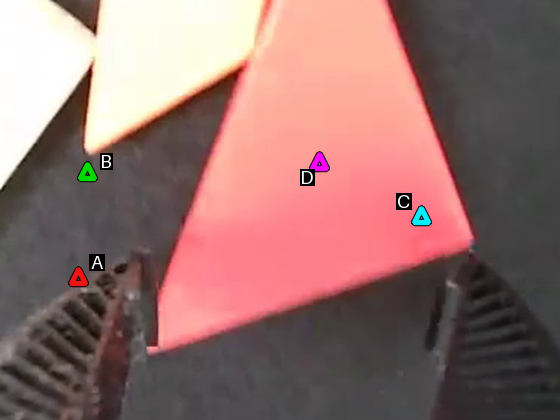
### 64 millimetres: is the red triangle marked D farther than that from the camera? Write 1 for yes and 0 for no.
1

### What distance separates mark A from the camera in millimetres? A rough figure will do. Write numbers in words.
One hundred forty-four millimetres

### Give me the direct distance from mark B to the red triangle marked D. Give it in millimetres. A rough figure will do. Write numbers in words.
Forty-five millimetres

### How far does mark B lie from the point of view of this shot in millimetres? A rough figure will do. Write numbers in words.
One hundred thirty millimetres

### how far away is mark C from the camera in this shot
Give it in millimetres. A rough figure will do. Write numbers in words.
One hundred thirty-four millimetres

